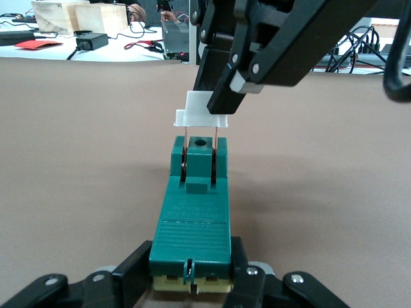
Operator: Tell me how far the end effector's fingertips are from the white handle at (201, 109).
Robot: approx. 0.096 m
